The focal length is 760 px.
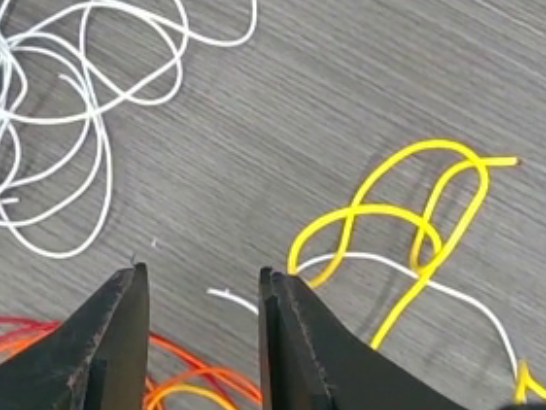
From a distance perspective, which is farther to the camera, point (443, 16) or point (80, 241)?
point (443, 16)

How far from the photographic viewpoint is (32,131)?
0.302m

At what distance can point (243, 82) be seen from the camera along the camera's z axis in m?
0.311

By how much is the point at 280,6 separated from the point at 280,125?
5.1 cm

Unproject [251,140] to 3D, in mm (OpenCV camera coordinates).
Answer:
(-9, -26, 307)

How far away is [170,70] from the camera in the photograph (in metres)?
0.310

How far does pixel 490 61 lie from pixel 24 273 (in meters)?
0.208

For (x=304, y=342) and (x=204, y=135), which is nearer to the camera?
(x=304, y=342)

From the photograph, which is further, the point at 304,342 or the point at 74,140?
the point at 74,140

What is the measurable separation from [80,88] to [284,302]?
0.677 ft

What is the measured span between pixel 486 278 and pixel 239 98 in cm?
12.1

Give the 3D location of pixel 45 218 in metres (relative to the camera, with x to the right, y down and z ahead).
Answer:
(-0.090, 0.005, 0.296)

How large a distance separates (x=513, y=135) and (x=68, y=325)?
0.808 feet

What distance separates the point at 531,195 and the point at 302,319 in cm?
22.1

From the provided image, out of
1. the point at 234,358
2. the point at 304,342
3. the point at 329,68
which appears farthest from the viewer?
the point at 329,68

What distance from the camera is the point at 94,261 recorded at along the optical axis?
29.5 cm

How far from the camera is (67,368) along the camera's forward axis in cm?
9.1

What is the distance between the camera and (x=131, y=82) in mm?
308

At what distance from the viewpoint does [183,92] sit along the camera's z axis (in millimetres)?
309

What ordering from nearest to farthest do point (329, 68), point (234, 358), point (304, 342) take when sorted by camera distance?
1. point (304, 342)
2. point (234, 358)
3. point (329, 68)

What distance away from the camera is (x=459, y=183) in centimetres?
31.0

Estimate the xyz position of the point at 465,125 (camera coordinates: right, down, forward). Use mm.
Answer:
(78, -32, 315)

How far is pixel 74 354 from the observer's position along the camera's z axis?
96 millimetres
